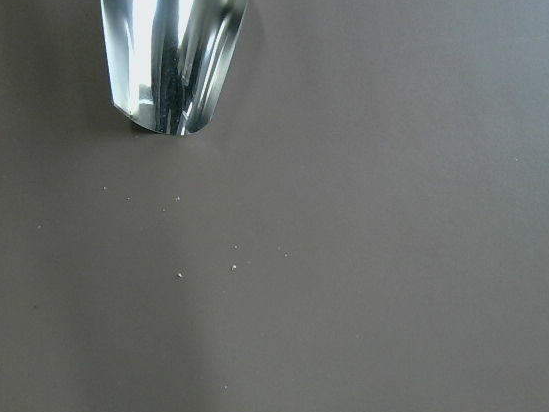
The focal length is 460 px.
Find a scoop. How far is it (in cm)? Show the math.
Position in the image: (174, 37)
Endpoints: (104, 41), (236, 41)
Size in pixels = 236 − 104 = 132 px
Physical size ≈ 8.7 cm
Depth = focal length × physical size / size in pixels = 460 × 8.7 / 132 = 30.3 cm
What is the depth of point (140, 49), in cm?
31.0
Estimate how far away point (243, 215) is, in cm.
33.6
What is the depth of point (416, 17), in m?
0.340
